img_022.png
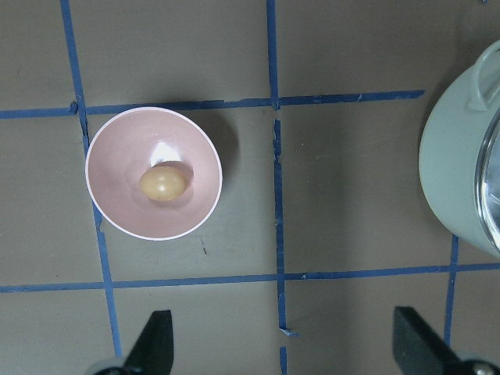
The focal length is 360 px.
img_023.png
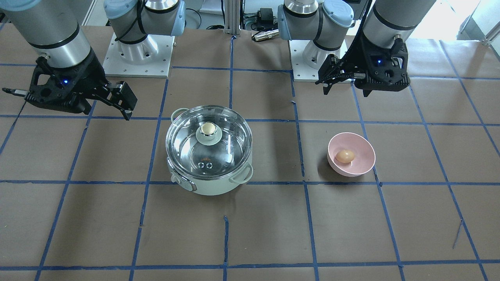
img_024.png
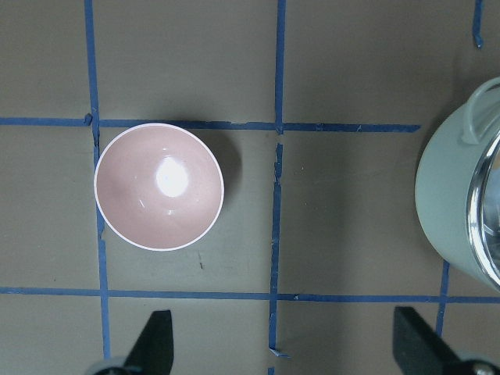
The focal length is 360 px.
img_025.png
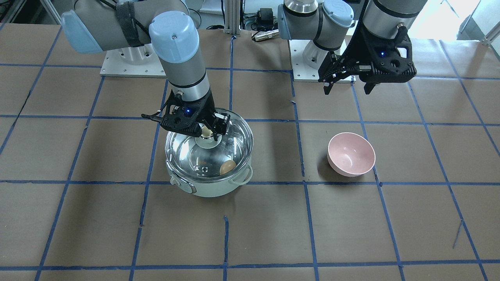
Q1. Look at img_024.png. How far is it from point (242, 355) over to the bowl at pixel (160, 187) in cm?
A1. 27.2

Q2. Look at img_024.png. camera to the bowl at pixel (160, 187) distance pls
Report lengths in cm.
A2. 47.8

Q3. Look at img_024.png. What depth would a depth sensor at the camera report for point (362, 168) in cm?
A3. 47.8

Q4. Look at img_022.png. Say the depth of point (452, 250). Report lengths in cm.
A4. 49.3

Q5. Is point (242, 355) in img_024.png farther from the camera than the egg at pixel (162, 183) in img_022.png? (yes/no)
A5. yes

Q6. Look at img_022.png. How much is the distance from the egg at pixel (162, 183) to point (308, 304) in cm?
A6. 26.5

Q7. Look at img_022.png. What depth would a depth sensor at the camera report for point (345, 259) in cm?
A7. 49.5

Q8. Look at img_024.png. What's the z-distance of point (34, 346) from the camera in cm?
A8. 52.6

